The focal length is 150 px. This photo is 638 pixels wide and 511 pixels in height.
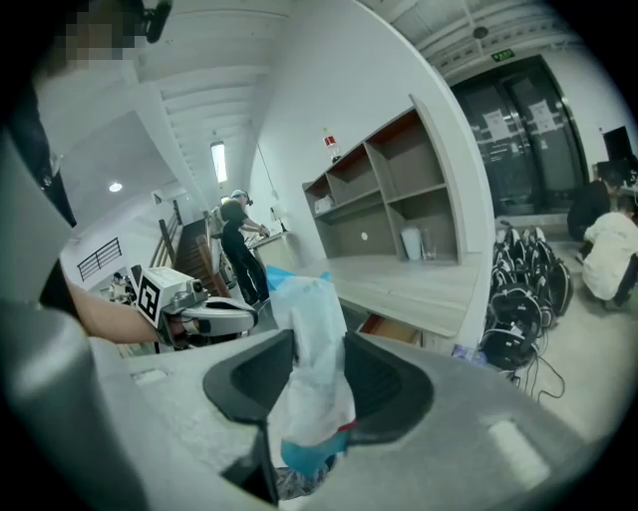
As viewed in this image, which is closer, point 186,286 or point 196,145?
point 186,286

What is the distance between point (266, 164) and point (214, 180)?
78.07 inches

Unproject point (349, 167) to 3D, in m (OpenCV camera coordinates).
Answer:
(0.171, -0.517, 0.790)

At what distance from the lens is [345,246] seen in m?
1.127

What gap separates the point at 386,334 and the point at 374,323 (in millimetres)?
61

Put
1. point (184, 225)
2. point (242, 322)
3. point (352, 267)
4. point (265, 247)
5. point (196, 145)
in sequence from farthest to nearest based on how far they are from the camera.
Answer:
point (184, 225) > point (196, 145) > point (265, 247) > point (352, 267) > point (242, 322)

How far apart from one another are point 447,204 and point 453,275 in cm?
29.5

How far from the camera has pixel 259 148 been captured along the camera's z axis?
1.783 meters

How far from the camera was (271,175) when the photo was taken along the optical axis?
1761mm

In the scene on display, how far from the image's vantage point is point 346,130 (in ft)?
2.216

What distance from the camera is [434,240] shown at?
572 millimetres

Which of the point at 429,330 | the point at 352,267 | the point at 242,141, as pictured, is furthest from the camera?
the point at 242,141

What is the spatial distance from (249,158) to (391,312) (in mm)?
3056

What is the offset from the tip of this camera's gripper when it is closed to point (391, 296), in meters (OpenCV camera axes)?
(0.225, 0.072, 0.319)

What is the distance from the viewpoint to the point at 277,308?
0.358ft

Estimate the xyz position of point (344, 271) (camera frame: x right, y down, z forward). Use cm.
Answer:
(12.9, 8.4, 78.0)

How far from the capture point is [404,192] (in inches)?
23.77

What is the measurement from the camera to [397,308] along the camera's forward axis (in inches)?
14.42

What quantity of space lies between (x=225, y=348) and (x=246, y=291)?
2120 millimetres

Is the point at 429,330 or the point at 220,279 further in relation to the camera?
the point at 220,279

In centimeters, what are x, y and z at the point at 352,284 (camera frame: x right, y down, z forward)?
(13.3, 11.9, 60.3)

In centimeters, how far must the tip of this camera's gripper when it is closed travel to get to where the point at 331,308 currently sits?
2.1

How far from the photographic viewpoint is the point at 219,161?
1.872 metres

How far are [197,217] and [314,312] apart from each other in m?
6.642

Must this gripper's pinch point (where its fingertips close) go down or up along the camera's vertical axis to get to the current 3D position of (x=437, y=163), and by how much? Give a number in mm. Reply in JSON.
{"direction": "up", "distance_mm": 409}

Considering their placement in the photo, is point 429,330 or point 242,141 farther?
point 242,141

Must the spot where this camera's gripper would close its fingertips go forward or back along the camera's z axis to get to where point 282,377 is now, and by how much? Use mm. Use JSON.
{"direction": "back", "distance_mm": 19}
